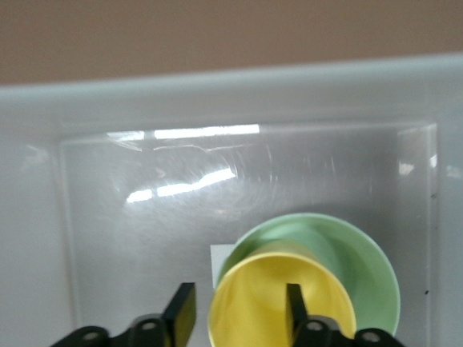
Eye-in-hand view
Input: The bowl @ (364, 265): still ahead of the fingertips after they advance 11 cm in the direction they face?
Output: no
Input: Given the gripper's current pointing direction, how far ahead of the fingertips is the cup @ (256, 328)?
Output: 2.8 cm from the fingertips.
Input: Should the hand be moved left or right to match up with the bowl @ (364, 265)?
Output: Confirmed: right.
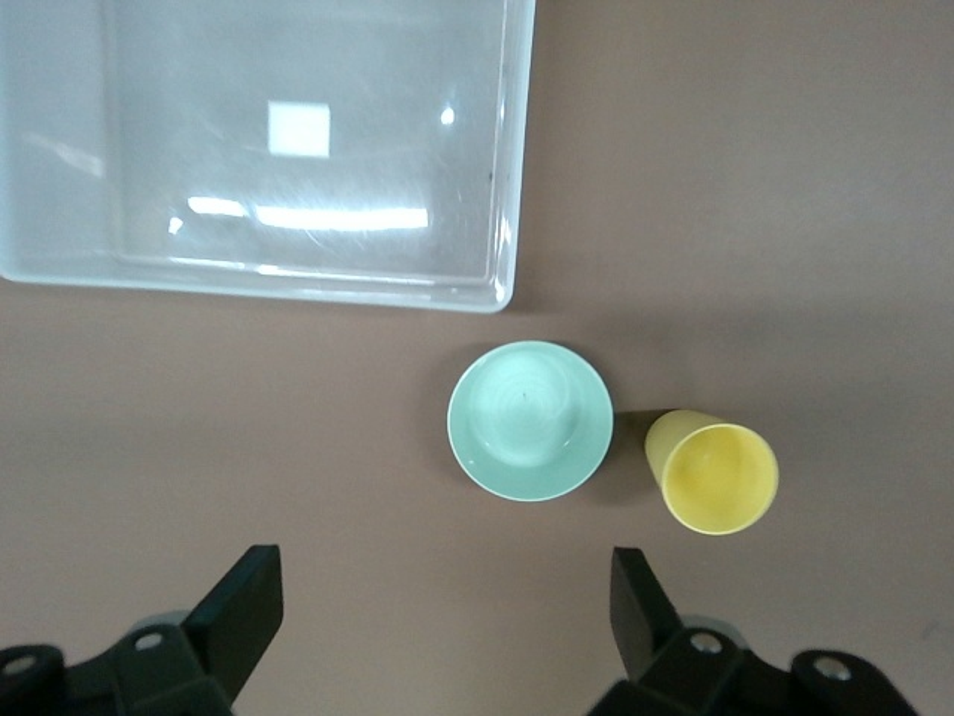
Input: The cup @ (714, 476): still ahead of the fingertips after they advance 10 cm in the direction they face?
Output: yes
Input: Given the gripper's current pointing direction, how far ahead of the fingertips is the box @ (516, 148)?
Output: 19.2 cm from the fingertips.
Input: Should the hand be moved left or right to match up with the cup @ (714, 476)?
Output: Confirmed: right.
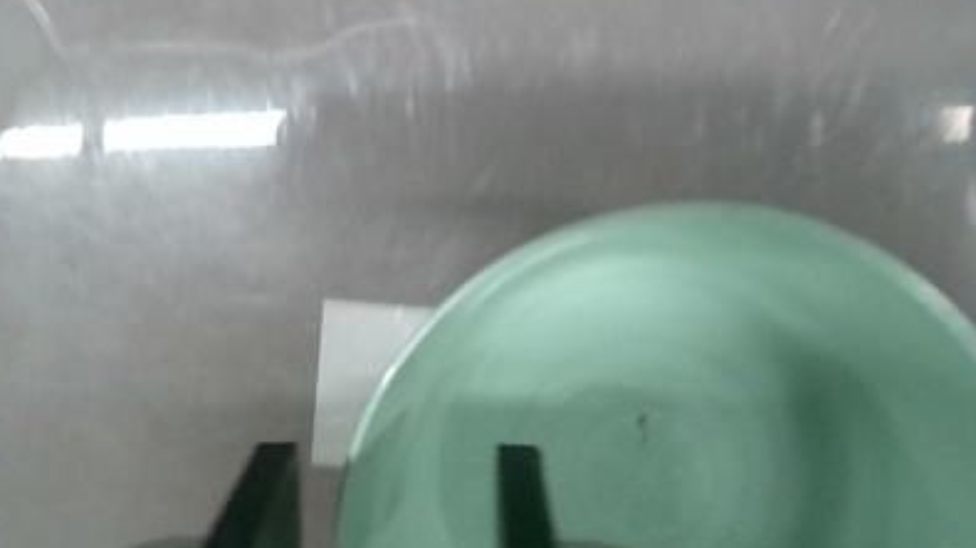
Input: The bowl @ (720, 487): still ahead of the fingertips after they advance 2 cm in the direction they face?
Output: yes
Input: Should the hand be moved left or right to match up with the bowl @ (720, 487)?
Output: Confirmed: right.
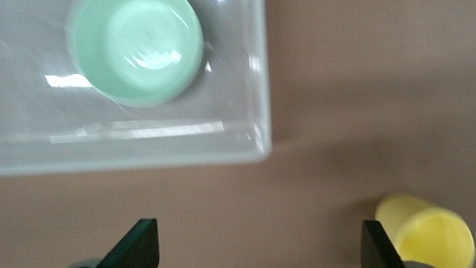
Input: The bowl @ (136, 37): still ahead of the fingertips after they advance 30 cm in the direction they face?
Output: no
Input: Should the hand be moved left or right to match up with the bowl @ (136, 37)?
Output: Confirmed: left.
